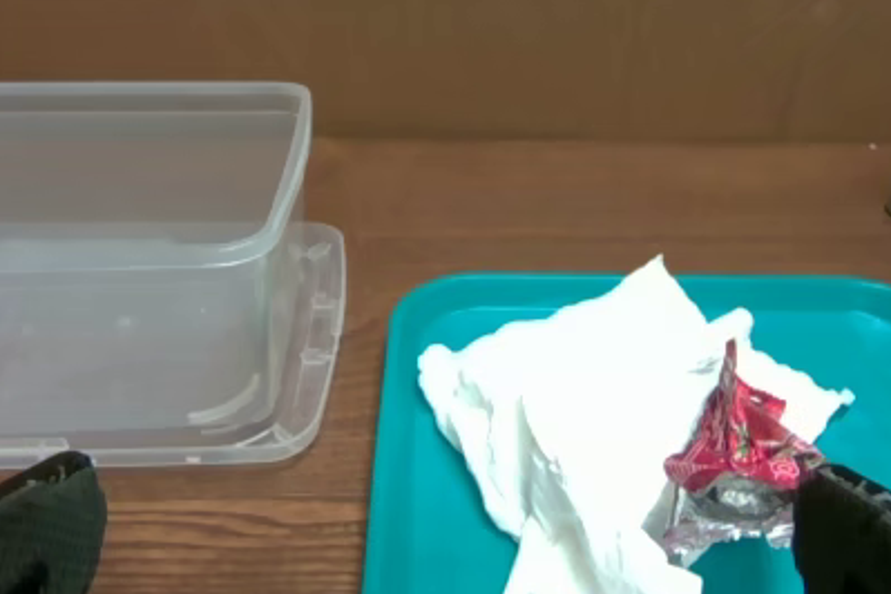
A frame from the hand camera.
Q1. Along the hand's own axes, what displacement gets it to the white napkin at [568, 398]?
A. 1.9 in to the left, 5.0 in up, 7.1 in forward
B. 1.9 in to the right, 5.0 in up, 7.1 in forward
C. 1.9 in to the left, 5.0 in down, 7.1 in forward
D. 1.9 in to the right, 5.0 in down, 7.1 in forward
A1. D.

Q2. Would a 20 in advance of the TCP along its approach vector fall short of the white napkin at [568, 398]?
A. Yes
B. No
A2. B.

